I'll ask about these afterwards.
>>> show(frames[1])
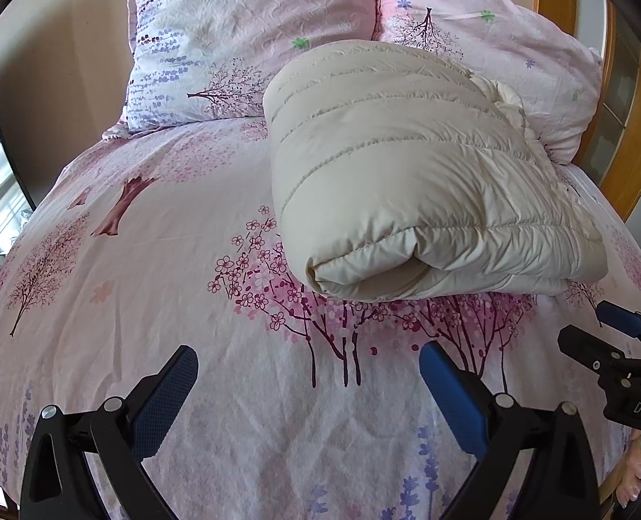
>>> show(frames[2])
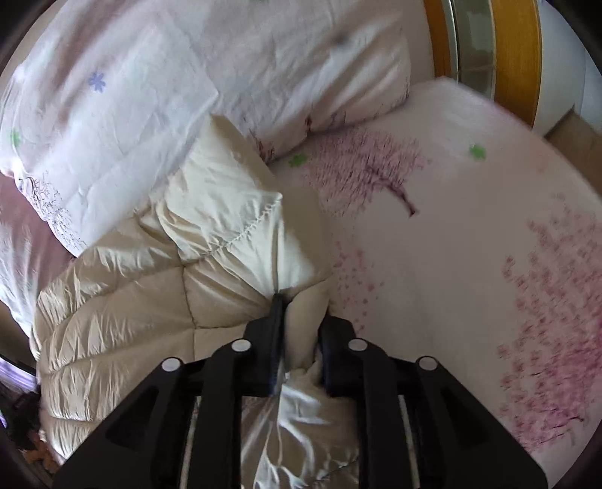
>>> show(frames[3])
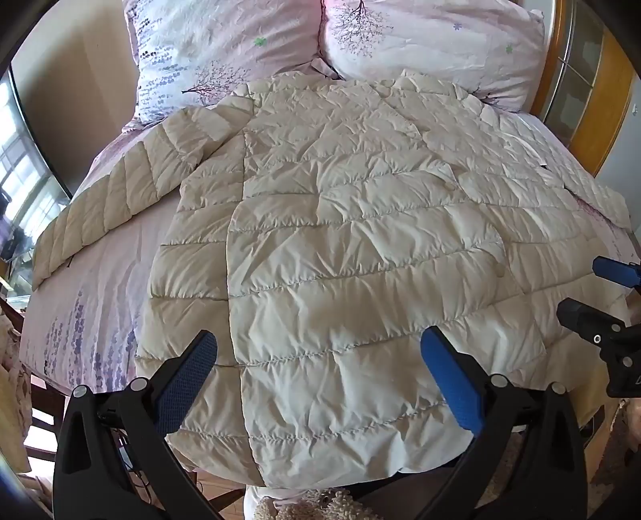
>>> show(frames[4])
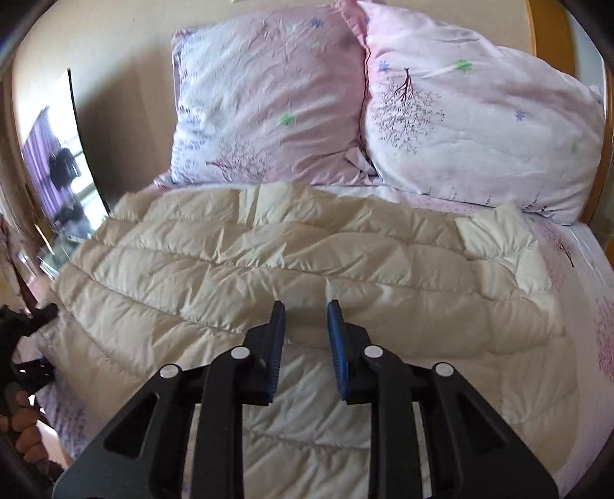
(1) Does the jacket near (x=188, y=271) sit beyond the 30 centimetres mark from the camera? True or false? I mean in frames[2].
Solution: False.
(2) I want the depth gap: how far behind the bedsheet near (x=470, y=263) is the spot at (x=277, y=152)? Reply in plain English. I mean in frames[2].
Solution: About 9 centimetres.
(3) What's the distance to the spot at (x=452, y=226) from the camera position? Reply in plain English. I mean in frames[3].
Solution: It's roughly 17 centimetres from the lens.
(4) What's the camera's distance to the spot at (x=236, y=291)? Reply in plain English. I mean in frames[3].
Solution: Approximately 15 centimetres.
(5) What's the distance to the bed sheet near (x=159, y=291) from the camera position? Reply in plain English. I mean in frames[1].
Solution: 15 centimetres, roughly.
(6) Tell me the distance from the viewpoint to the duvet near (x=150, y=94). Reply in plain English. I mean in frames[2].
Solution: Approximately 11 centimetres.
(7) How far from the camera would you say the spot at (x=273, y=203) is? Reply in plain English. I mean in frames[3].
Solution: 19 centimetres from the camera.
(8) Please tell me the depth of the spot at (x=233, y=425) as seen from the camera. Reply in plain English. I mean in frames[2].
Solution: 5 centimetres from the camera.
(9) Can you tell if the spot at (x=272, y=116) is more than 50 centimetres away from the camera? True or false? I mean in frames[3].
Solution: False.
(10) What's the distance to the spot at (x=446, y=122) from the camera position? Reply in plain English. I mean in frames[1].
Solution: Roughly 12 centimetres.
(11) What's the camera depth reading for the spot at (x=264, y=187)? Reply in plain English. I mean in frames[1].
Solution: I'd estimate 23 centimetres.
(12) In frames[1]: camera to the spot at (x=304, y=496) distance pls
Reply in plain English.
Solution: Roughly 9 centimetres.
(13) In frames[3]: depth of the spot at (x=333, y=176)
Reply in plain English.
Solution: Somewhere near 22 centimetres.
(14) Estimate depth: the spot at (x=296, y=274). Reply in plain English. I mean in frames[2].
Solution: It's roughly 12 centimetres from the lens.
